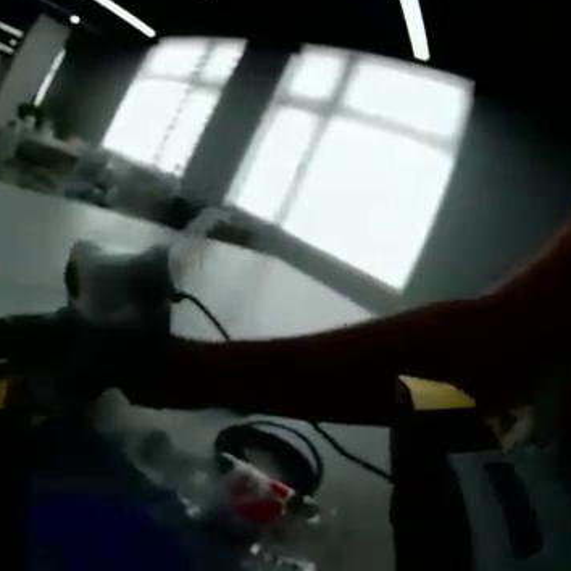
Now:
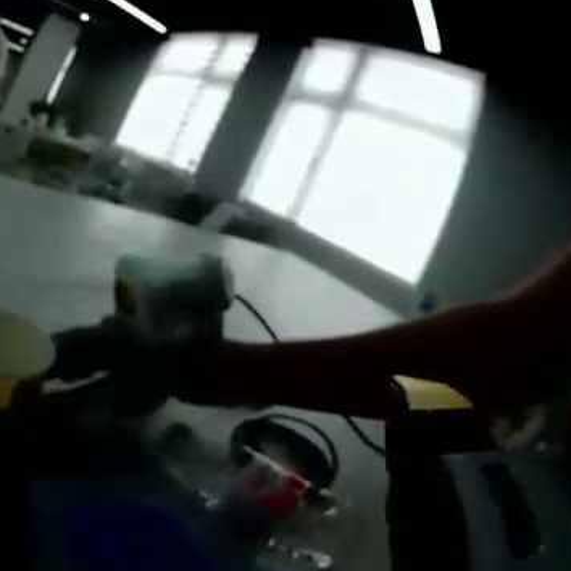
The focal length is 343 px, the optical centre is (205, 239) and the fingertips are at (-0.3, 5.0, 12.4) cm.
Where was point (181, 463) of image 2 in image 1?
[159, 470]
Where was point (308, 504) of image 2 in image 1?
[292, 511]
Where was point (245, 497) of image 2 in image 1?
[227, 505]
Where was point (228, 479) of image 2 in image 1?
[210, 486]
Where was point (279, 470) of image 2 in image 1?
[262, 477]
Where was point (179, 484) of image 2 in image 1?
[159, 491]
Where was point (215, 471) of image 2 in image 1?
[196, 478]
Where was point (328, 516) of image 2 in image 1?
[311, 524]
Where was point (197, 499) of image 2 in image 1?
[178, 506]
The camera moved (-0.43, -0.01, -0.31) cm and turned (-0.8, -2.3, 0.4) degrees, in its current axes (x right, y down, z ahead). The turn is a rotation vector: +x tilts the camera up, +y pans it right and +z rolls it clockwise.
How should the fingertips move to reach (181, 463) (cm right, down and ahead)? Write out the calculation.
In image 1: (159, 470)
Lens distortion: too large to triangulate
Estimated depth ≈ 24.0 cm
Right of the camera ≈ -2.0 cm
Down from the camera ≈ 18.7 cm
Offset = (right, down, depth) - fingertips = (-2.0, 18.7, 24.0) - (-0.3, 5.0, 12.4) = (-1.7, 13.7, 11.6) cm
Between the fingers? no
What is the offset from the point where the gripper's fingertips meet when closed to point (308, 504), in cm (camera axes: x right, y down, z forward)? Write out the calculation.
In image 1: (292, 511)
Lens distortion: too large to triangulate
Estimated depth ≈ 18.3 cm
Right of the camera ≈ 7.4 cm
Down from the camera ≈ 19.0 cm
Offset = (right, down, depth) - fingertips = (7.4, 19.0, 18.3) - (-0.3, 5.0, 12.4) = (7.7, 14.0, 5.9) cm
Between the fingers? no
